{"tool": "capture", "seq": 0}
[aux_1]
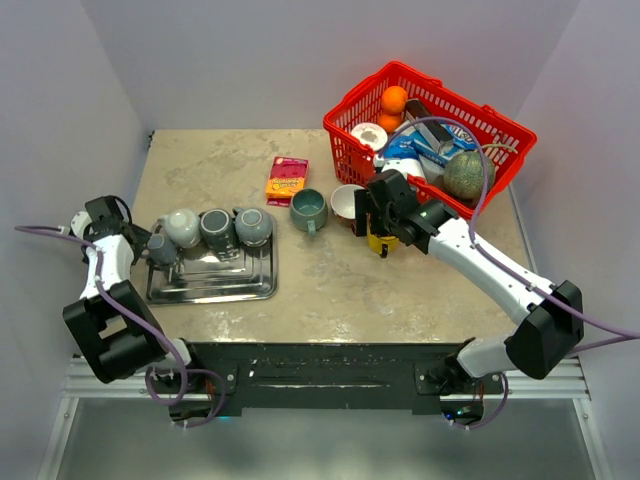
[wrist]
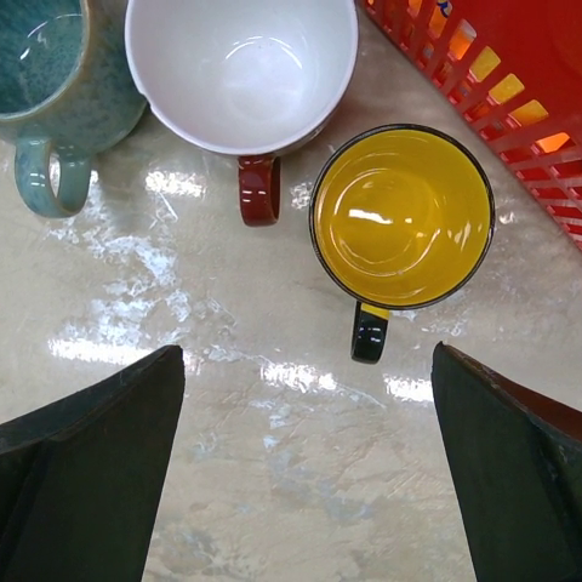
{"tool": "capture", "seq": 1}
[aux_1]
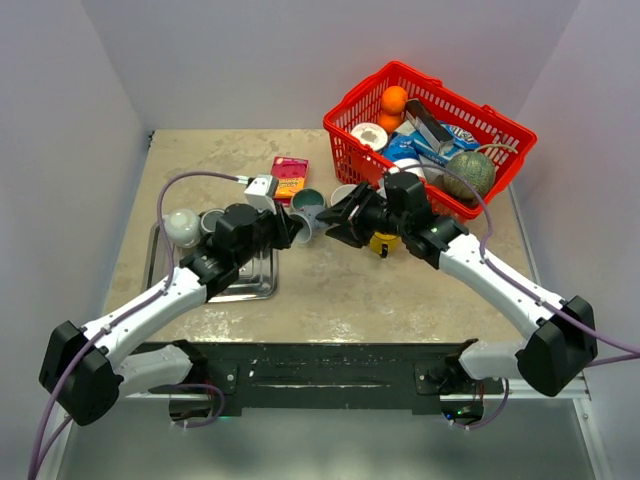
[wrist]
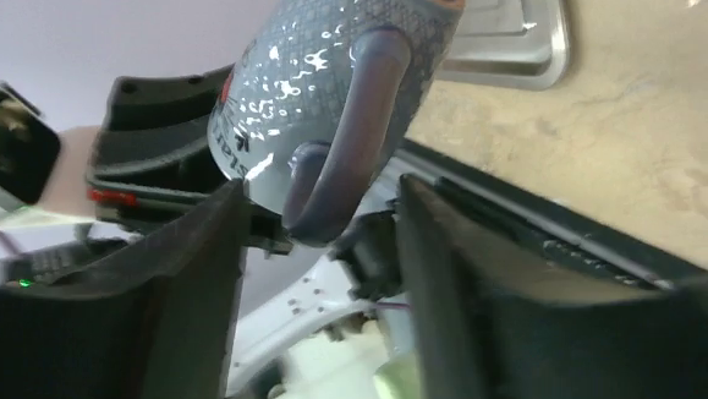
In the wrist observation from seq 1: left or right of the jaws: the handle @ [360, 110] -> Right.
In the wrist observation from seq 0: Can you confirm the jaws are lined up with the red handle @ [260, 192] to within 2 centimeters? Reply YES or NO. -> NO.
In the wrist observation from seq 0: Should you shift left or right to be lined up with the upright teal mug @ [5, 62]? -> Left.
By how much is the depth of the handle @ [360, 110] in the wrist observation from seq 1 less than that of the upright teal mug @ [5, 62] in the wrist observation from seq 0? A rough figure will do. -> 16 centimeters.
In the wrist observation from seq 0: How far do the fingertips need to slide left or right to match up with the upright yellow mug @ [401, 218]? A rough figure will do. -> Right by 6 centimeters.
